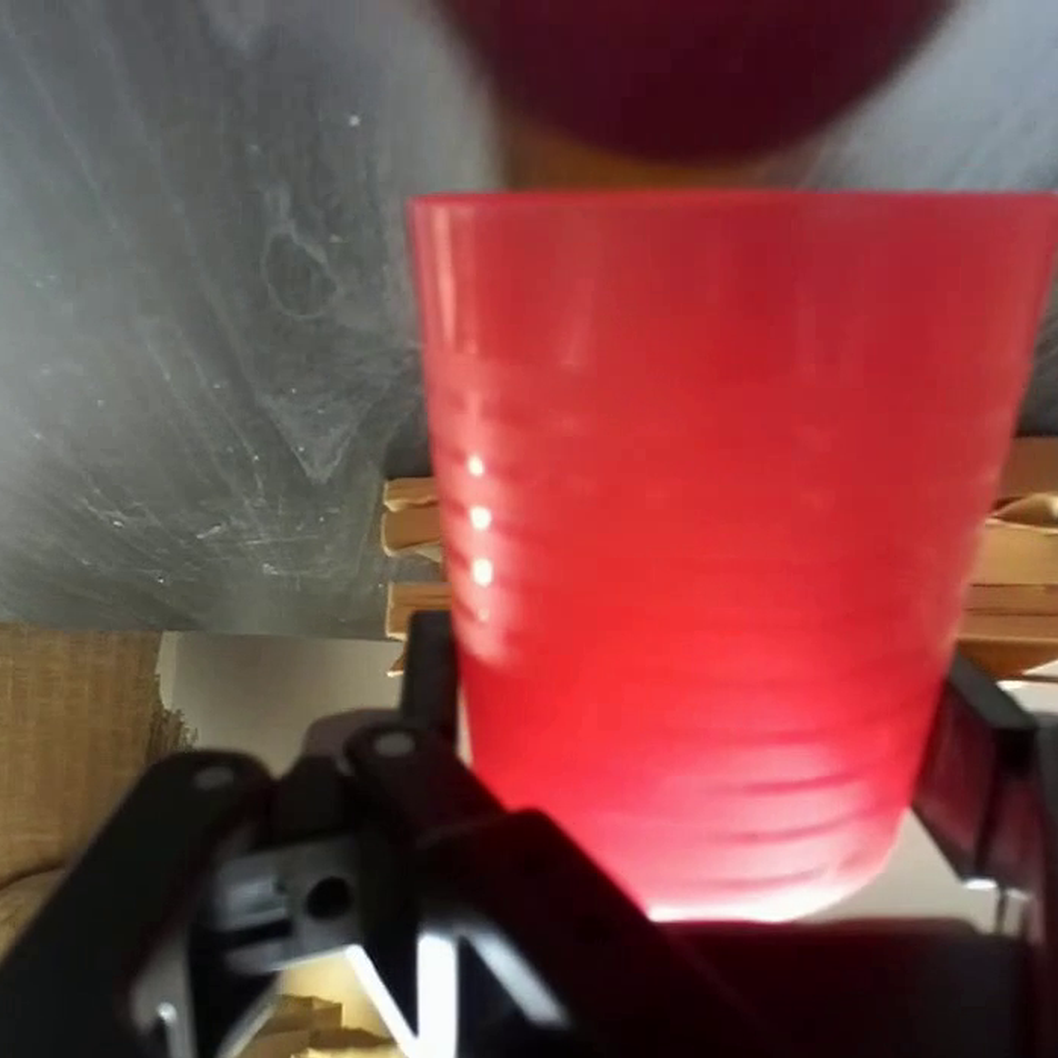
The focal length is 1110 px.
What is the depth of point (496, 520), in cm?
12.4
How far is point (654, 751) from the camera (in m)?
0.125
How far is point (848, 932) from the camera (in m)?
0.095
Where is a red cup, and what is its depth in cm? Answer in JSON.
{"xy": [731, 361], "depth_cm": 10.1}
